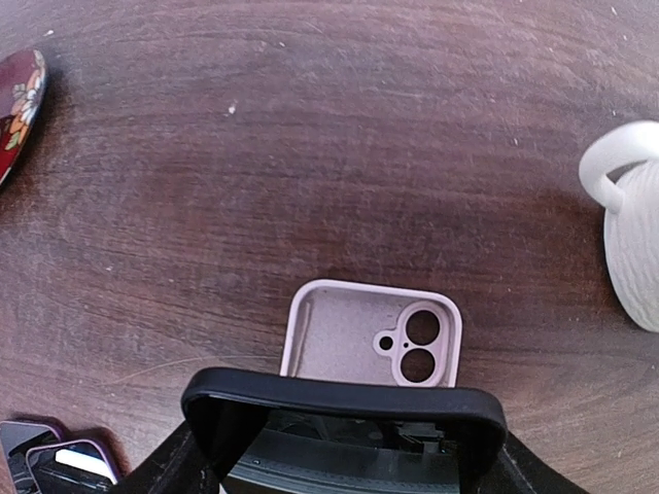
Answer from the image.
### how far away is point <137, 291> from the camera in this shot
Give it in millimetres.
164 mm.

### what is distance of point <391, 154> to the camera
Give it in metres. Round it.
0.17 m.

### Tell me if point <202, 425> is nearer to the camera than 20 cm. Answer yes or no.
Yes.

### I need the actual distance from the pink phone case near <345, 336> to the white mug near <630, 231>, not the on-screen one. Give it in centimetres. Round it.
15 cm.

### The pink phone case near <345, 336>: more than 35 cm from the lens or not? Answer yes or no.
No.

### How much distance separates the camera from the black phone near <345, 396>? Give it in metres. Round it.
0.06 m.

